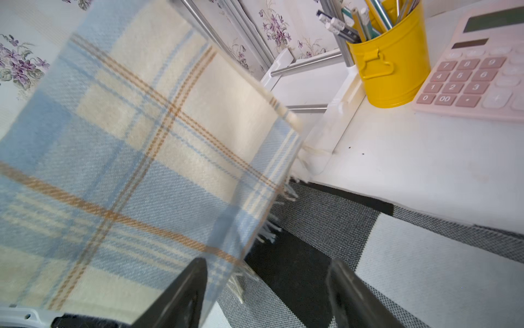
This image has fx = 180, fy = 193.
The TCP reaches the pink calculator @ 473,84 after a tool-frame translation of 10 inches right, 3 inches up and 7 inches forward.
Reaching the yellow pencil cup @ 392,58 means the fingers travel 7 inches right, 4 inches up and 9 inches forward.
